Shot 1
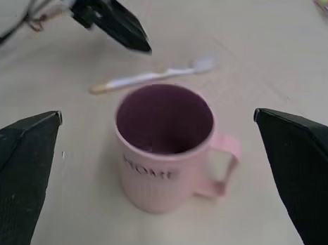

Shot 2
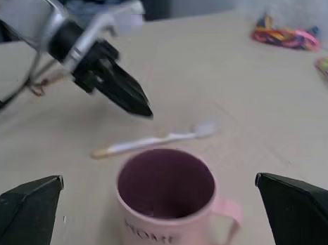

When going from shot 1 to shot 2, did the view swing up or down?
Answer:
up
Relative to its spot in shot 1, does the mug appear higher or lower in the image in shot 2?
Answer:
lower
